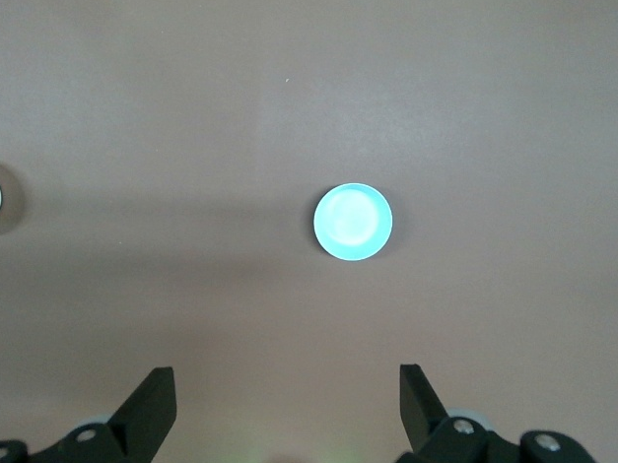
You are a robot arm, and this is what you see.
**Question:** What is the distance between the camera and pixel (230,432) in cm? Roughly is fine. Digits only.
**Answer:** 70

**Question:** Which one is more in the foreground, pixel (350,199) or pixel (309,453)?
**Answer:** pixel (350,199)

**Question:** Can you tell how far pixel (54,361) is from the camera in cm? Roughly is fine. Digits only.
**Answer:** 67

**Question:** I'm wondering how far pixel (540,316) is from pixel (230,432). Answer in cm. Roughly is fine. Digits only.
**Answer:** 59

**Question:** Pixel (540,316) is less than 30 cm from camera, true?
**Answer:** no

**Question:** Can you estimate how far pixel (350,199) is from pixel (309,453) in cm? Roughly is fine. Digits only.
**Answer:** 48

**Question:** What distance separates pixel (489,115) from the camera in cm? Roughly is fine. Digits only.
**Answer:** 59

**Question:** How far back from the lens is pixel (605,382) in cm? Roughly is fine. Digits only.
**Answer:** 67

